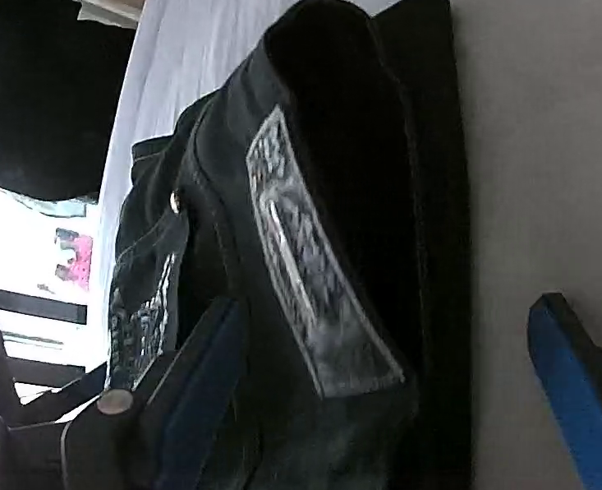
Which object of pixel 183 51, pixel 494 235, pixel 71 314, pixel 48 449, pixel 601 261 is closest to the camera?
pixel 48 449

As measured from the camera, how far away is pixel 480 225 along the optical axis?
5.73 inches

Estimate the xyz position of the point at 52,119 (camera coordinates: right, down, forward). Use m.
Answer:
(-0.596, -0.266, 1.064)

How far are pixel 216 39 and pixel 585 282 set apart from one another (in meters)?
0.346

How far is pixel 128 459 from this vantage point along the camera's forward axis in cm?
7.3

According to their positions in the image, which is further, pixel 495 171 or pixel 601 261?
pixel 495 171

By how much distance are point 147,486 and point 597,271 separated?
11.1cm

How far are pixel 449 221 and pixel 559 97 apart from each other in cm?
5.0

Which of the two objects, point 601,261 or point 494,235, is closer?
point 601,261

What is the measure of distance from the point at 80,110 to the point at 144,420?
117.8cm

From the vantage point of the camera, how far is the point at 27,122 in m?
1.039

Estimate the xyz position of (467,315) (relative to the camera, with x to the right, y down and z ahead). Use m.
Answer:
(0.048, 0.021, 0.142)

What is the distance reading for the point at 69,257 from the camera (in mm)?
2315

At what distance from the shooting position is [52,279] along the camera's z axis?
2.285 meters

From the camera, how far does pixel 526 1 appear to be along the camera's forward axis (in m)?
0.141

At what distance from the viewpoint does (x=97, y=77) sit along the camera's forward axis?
111.8 centimetres

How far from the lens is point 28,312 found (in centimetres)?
129.5

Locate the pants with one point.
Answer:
(335, 256)
